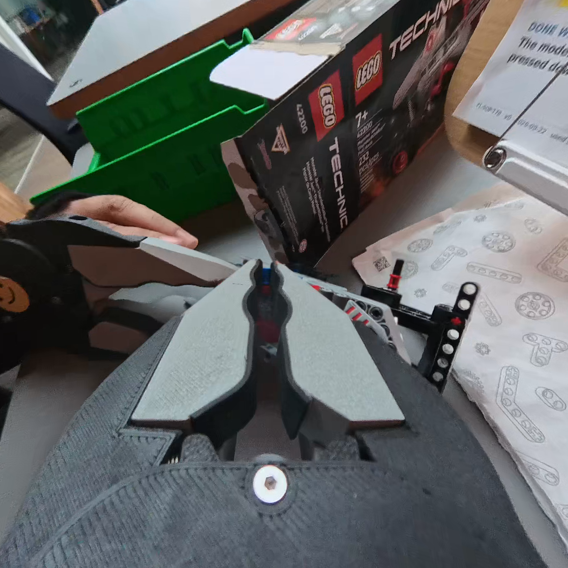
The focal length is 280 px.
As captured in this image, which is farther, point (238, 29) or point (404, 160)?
point (238, 29)

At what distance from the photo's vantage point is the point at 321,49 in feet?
0.597

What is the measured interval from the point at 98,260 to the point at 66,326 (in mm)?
58

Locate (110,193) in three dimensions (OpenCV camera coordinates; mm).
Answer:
(-193, -99, 305)

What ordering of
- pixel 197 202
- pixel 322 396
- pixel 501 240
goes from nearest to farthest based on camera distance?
1. pixel 322 396
2. pixel 501 240
3. pixel 197 202

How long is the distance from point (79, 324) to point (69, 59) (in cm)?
574.6

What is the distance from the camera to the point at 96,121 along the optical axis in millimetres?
419

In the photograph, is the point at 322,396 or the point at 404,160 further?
the point at 404,160

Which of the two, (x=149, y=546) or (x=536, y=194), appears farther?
(x=536, y=194)

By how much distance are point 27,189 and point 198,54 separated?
3068 mm

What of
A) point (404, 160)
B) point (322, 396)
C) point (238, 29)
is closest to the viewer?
point (322, 396)

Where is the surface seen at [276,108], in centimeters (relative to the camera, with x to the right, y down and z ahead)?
(-0.5, -10.1, 16.5)

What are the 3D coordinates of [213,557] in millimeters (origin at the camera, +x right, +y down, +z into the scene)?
(-10, 40, 40)

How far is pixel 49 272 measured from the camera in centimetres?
15.4

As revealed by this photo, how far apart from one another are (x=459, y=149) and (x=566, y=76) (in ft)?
0.202

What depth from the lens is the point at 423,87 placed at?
0.820 feet

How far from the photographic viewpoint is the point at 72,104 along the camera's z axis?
0.583 meters

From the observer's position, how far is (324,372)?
7.6 cm

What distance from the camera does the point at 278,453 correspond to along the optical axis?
0.189 meters

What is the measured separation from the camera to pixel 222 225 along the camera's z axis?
0.336m

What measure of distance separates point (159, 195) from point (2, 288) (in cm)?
19.6

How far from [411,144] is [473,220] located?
107 mm

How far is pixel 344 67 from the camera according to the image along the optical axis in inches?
7.18
